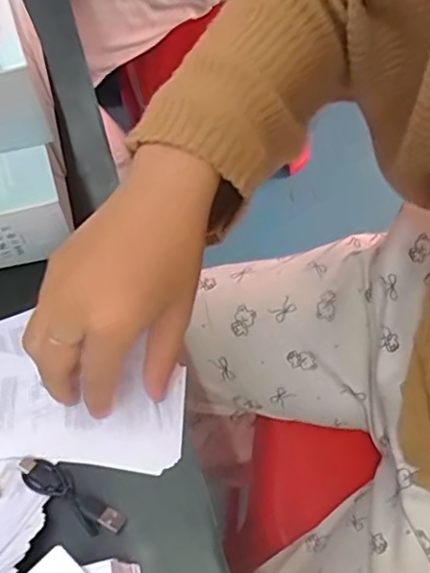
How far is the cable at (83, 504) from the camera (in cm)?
31.5
